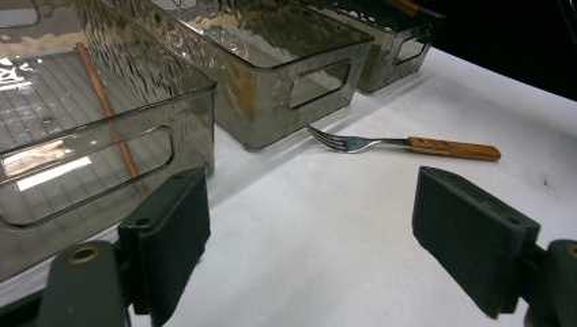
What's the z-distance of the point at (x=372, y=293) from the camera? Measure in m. 0.176 meters
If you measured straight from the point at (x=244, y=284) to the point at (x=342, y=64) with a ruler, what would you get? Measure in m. 0.224 meters
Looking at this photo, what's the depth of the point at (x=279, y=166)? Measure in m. 0.245 meters
